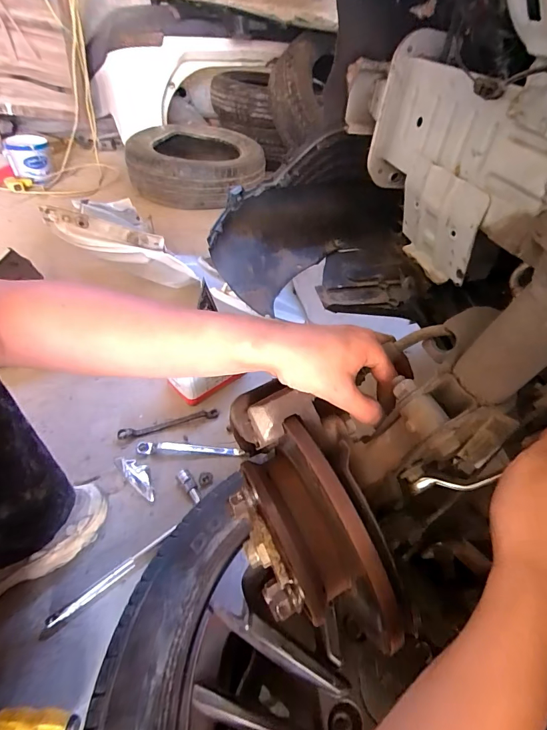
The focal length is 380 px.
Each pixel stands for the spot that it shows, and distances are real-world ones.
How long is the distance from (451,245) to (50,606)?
2.587 ft

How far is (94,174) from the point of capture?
1.70 metres

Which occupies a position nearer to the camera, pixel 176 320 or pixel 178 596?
pixel 176 320

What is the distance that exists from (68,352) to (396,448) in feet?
0.89

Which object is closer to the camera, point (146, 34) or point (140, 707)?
point (140, 707)

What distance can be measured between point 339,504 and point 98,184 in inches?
73.02

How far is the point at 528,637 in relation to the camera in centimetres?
19.0

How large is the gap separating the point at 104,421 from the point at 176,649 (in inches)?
20.34

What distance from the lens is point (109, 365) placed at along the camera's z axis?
325mm

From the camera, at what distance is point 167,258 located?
95.0 cm

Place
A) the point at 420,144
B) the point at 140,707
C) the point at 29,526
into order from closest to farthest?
the point at 140,707 < the point at 29,526 < the point at 420,144

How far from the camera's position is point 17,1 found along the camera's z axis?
58.68 inches

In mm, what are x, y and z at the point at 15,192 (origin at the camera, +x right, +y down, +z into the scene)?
(-1016, -701, 1550)

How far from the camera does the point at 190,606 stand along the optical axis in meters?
0.45

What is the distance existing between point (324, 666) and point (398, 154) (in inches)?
29.45

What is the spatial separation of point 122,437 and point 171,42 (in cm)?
184.1

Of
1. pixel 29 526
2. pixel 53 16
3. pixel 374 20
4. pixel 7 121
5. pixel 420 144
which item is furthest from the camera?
pixel 7 121

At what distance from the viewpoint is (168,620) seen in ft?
1.43

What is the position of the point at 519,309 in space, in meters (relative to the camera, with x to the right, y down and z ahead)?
(0.162, -0.038, 0.230)

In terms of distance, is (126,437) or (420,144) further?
(126,437)

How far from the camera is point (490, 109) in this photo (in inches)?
16.82

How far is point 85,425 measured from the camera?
83.8 centimetres

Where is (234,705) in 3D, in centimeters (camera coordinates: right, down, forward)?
(-3.3, 32.0, 39.8)
